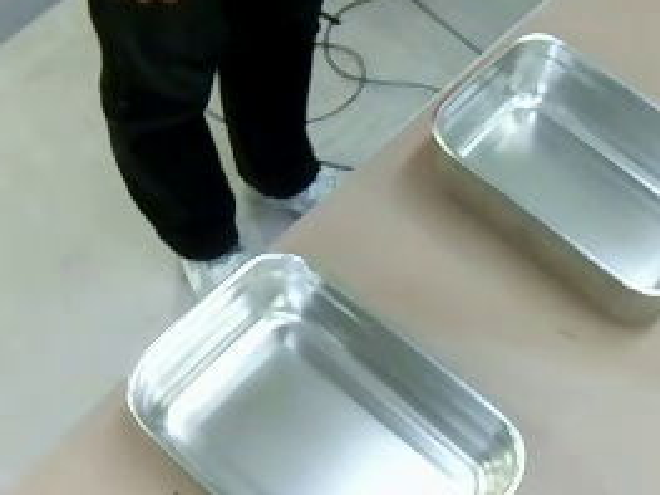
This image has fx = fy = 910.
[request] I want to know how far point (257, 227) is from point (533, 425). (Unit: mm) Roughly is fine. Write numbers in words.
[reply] One thousand one hundred twenty-eight millimetres
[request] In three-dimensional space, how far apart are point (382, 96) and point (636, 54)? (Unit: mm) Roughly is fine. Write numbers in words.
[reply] One thousand one hundred forty-five millimetres
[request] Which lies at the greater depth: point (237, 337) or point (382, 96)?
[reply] Point (382, 96)
